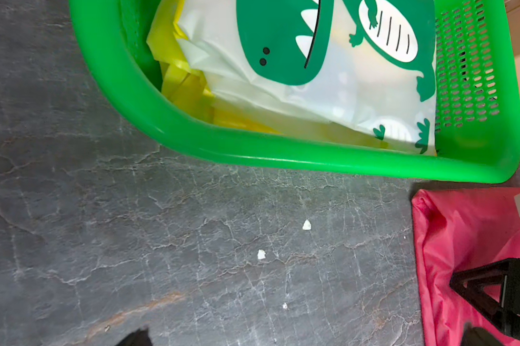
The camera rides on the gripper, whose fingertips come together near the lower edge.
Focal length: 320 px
(1) How much more must the gripper move forward for its fingers to be level with the red cloth at [470, 228] (cm)?
Solution: 24.3
(2) In which direction and by how much should the end effector translate sideways to align with the red cloth at [470, 228] (cm)?
Solution: 19.3 to the right
